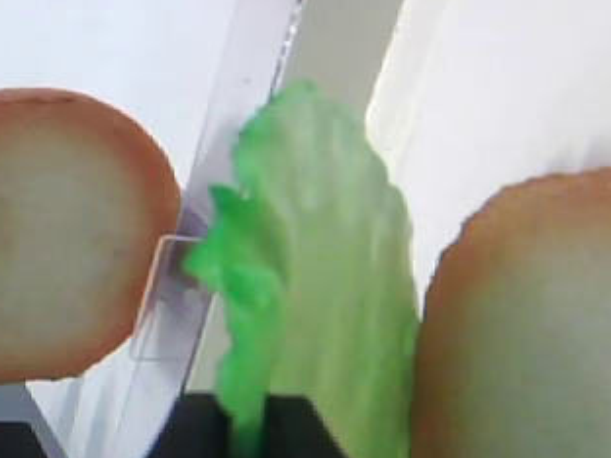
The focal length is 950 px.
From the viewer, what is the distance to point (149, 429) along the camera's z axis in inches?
13.09

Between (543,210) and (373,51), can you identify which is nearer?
(543,210)

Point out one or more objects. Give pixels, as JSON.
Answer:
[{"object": "lettuce", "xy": [318, 273]}]

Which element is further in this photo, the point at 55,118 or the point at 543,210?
the point at 55,118

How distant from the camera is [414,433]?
0.199 meters

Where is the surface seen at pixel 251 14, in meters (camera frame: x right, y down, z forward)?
(-0.017, -0.067, 0.302)

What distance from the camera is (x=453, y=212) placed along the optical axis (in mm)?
224

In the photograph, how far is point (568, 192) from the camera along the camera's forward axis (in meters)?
0.178

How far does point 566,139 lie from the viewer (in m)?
0.201

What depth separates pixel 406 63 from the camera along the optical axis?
0.241 m

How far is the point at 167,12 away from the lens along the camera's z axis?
1.137 ft

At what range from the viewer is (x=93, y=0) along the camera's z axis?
0.399 metres

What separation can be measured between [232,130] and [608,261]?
15.6 centimetres

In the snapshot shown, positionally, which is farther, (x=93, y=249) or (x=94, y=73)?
(x=94, y=73)

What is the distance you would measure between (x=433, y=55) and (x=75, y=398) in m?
0.225

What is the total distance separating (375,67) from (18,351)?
0.452 ft

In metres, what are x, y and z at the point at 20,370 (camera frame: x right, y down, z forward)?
(-0.088, 0.044, 0.291)

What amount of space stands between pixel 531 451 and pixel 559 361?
0.058ft
